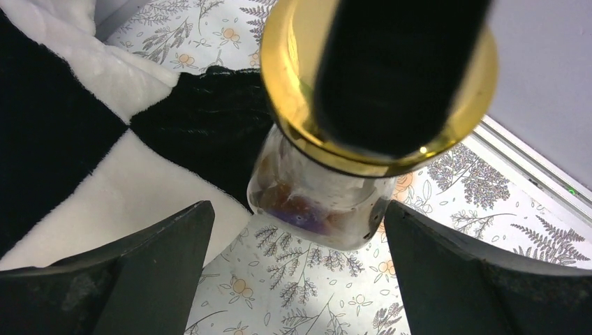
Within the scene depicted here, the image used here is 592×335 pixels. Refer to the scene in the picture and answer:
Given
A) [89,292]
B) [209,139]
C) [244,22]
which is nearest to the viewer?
[89,292]

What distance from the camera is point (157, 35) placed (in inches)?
13.42

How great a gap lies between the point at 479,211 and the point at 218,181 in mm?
254

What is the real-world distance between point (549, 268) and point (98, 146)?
19.6 centimetres

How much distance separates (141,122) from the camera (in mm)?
211

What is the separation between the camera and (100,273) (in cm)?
6.9

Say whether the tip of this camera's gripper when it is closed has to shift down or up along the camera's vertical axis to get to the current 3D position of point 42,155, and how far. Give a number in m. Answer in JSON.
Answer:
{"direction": "up", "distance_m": 0.026}

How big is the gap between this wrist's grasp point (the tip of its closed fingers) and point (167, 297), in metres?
0.069

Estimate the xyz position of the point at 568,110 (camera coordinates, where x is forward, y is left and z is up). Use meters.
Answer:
(0.292, -0.264, 0.059)

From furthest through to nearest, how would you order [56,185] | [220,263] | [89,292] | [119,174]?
[220,263] → [119,174] → [56,185] → [89,292]

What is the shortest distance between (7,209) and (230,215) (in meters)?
0.130

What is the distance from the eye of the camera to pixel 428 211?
0.983ft

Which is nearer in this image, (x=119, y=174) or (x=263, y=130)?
(x=119, y=174)

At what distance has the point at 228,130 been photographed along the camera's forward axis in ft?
0.902

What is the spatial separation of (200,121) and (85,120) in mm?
104

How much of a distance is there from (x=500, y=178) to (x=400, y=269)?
0.249 meters

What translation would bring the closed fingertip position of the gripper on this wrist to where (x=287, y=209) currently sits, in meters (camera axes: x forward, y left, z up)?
(-0.044, 0.003, 0.005)

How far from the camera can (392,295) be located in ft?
0.923

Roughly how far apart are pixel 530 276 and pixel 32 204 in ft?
0.607

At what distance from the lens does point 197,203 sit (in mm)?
138

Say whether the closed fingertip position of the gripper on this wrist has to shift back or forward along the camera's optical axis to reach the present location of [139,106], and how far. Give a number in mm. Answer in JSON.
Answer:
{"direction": "forward", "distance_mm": 65}

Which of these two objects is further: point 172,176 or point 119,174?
point 172,176

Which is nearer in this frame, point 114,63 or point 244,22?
point 114,63

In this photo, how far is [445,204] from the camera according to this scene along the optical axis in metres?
0.302

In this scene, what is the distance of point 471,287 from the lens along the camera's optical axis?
0.074m

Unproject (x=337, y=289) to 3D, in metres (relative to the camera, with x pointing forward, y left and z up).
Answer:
(0.282, -0.036, -0.111)

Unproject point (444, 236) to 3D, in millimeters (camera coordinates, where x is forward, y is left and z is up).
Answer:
(97, -47, -21)
